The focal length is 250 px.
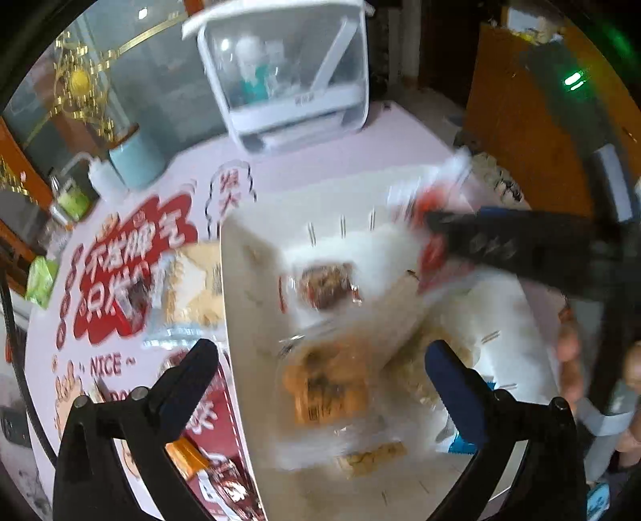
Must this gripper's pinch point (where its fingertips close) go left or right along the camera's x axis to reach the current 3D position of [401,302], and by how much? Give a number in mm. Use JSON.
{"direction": "right", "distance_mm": 74}

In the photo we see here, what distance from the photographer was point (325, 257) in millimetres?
292

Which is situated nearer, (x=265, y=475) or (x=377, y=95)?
(x=265, y=475)

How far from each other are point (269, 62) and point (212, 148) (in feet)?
0.828

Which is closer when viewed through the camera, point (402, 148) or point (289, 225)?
point (289, 225)

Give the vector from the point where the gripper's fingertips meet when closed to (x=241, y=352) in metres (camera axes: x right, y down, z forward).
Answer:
(-0.060, 0.029, 0.050)

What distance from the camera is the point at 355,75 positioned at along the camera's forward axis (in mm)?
316

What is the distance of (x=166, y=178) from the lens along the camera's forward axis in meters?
0.436

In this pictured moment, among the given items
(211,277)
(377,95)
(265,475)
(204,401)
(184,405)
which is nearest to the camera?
(184,405)

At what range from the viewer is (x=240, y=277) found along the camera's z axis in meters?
0.233

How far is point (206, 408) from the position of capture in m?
0.222

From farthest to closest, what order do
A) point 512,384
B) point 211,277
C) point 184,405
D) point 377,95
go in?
point 377,95
point 211,277
point 512,384
point 184,405

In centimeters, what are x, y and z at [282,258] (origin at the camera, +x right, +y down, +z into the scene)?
(-4.4, -1.6, 29.7)

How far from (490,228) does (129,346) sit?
40.5cm

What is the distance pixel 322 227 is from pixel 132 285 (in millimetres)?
289

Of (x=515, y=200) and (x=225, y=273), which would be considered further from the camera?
(x=515, y=200)

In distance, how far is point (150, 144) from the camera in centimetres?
39.4

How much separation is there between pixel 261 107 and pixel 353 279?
0.938ft

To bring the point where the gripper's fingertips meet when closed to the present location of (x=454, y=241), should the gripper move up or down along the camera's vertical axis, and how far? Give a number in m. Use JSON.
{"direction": "up", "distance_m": 0.048}

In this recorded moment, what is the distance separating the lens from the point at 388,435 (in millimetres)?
175

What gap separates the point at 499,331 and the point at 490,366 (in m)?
0.044

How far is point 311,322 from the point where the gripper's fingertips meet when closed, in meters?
0.129

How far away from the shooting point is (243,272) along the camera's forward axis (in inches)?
9.60

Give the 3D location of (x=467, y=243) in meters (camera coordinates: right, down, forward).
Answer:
(0.065, -0.013, 0.094)

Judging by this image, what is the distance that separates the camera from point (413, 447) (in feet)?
0.601

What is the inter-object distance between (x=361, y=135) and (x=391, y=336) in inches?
15.11

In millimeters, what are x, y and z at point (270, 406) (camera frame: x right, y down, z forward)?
(-41, 113, 184)
